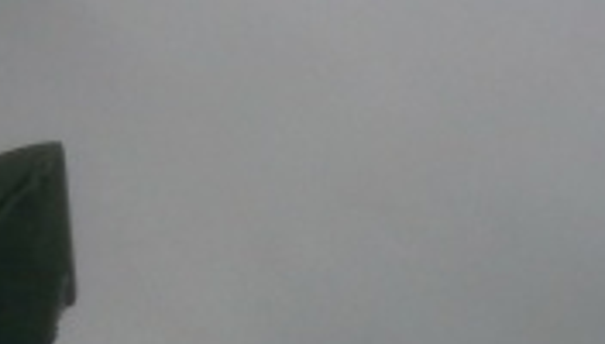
- Report the depth value at the surface at [297, 325]. Report lengths in mm. No need to be exact. Number only.
= 203
- Report the depth value at the surface at [187, 98]. Report lengths in mm. No need to be exact. Number only.
= 267
- Report the depth value at the surface at [18, 8]. Report lengths in mm. No need to be exact. Number only.
= 311
